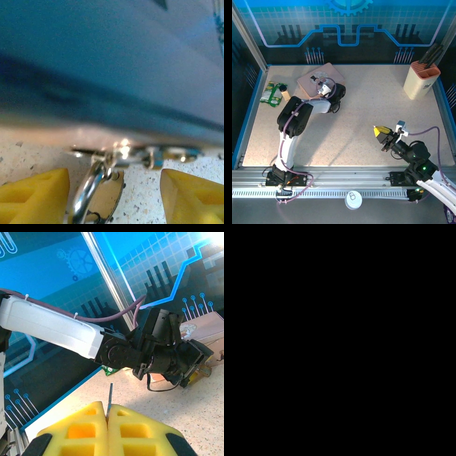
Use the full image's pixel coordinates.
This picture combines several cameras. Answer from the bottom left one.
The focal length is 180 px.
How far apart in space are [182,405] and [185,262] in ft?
1.69

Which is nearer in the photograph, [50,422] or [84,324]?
[84,324]

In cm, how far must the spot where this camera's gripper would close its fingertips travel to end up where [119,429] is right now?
2.6

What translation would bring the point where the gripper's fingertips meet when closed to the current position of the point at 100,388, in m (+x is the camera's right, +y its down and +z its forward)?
(-0.043, 0.130, 0.592)

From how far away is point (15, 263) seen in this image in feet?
2.42

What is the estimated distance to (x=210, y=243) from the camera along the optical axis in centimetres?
58.0

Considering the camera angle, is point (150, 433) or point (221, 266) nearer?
point (150, 433)

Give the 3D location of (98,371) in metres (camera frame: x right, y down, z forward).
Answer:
(-0.066, 0.132, 0.869)

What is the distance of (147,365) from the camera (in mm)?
341

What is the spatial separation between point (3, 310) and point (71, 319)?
111mm

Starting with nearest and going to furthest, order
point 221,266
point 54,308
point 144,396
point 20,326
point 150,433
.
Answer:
point 150,433 < point 20,326 < point 54,308 < point 144,396 < point 221,266

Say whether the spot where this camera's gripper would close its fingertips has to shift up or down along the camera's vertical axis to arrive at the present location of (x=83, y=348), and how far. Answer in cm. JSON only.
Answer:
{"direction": "up", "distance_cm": 2.8}

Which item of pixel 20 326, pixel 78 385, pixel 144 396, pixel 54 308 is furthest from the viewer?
pixel 78 385

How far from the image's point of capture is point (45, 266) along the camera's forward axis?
2.641 ft

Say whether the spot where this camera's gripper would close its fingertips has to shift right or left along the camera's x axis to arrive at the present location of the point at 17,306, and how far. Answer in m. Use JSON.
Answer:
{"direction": "left", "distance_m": 0.155}

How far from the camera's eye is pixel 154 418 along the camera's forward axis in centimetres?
41.4

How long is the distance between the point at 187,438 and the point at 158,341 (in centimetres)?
18.4

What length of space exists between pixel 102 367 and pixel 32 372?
302 mm

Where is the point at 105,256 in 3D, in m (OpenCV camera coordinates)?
(-0.033, -0.447, 0.932)

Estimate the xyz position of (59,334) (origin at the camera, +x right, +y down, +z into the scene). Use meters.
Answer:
(-0.091, -0.016, 0.314)

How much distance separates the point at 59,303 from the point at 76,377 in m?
0.35

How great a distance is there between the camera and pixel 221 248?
56.7 centimetres

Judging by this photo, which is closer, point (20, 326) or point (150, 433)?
point (150, 433)

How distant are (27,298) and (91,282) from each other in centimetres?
63.5

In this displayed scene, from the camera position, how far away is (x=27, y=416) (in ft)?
2.42

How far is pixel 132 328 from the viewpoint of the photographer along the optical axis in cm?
102.1

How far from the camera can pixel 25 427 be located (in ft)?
2.32
